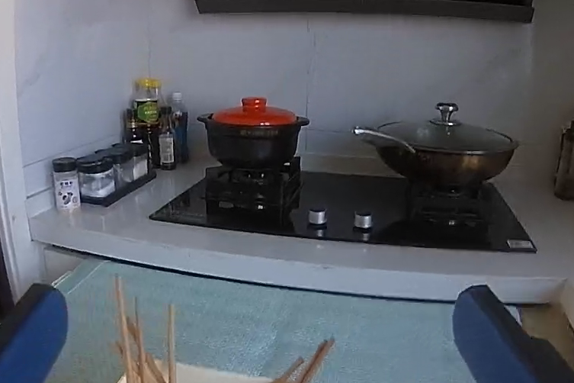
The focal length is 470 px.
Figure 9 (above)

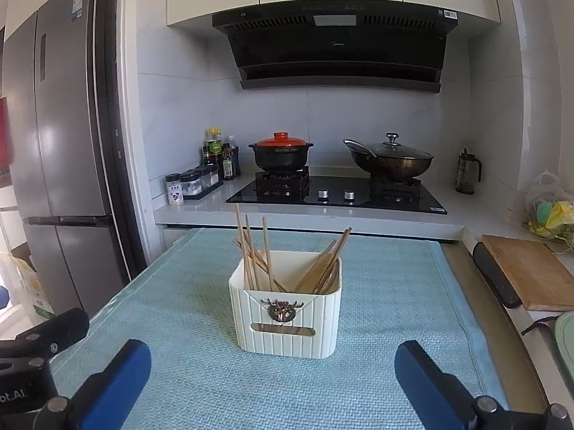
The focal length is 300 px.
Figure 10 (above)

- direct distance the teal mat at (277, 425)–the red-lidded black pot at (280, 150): 91 centimetres
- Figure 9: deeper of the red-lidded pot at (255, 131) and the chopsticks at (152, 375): the red-lidded pot
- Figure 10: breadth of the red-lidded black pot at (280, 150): 21 centimetres
